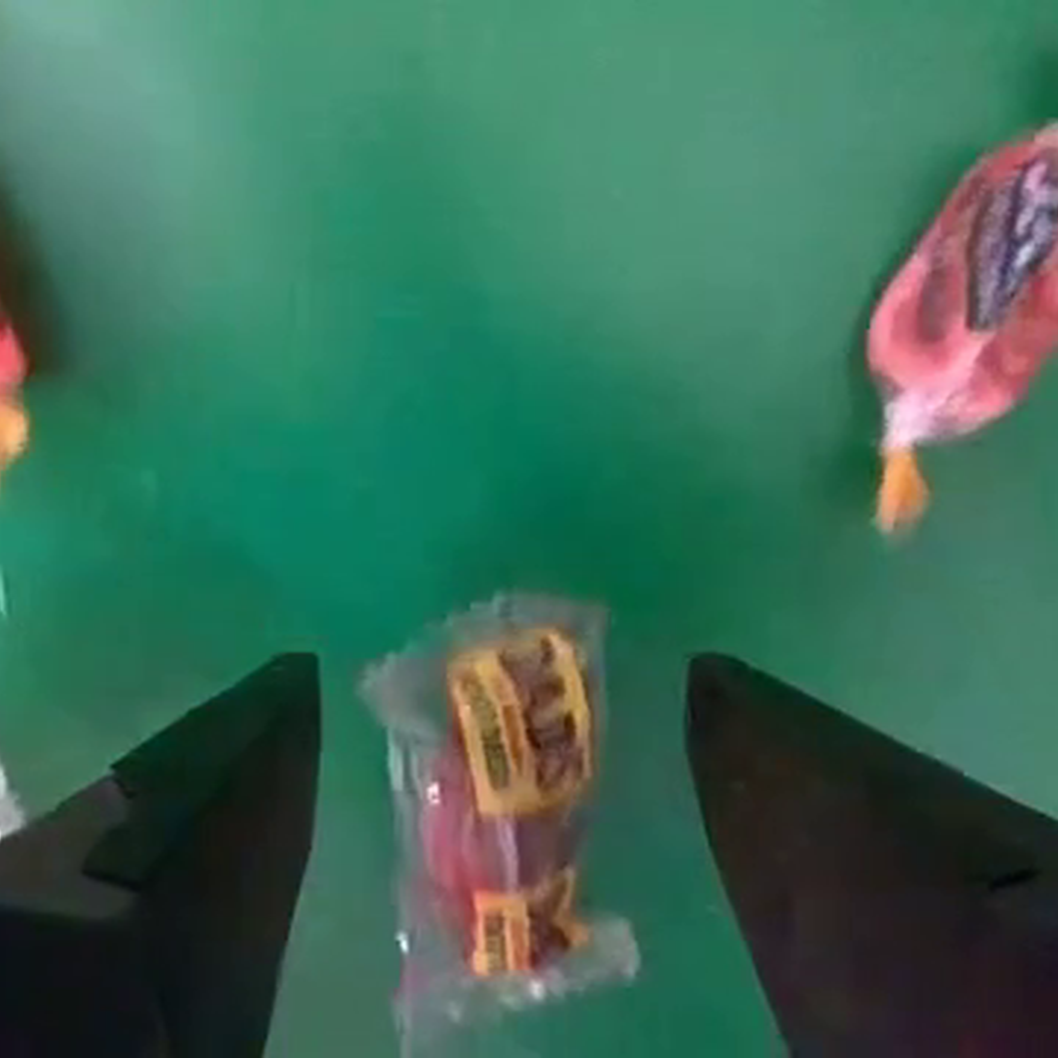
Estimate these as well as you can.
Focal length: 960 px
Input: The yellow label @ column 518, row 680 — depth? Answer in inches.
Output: About 4 inches.
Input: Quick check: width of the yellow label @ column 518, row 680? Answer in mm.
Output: About 16 millimeters.
